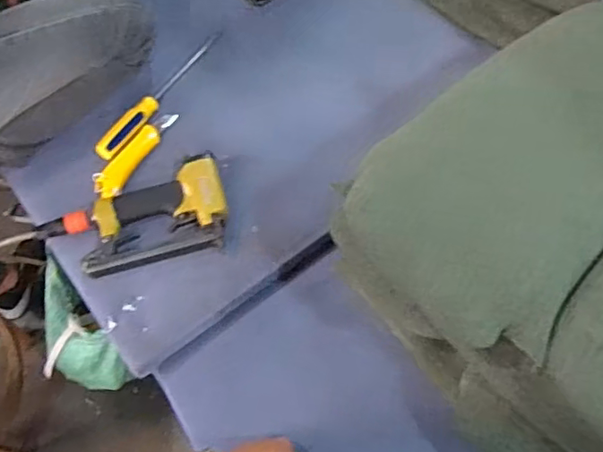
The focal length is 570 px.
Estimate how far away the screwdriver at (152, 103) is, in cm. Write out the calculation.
Edge pixels: (217, 36), (98, 157)
Actual size across the line of sight ≈ 25.5 cm
Size in pixels = √((217 − 98)² + (157 − 36)²) = 170 px
Depth = focal length × actual size ÷ size in pixels = 570 × 25.5 ÷ 170 = 85.5 cm
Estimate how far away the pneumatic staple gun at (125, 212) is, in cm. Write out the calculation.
Edge pixels: (35, 235), (214, 158)
Actual size across the line of sight ≈ 25.3 cm
Size in pixels = √((214 − 35)² + (235 − 158)²) = 195 px
Depth = focal length × actual size ÷ size in pixels = 570 × 25.3 ÷ 195 = 74.0 cm
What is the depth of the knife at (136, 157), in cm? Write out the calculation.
Edge pixels: (97, 194), (177, 114)
Actual size across the line of sight ≈ 16.1 cm
Size in pixels = √((177 − 97)² + (194 − 114)²) = 113 px
Depth = focal length × actual size ÷ size in pixels = 570 × 16.1 ÷ 113 = 81.2 cm
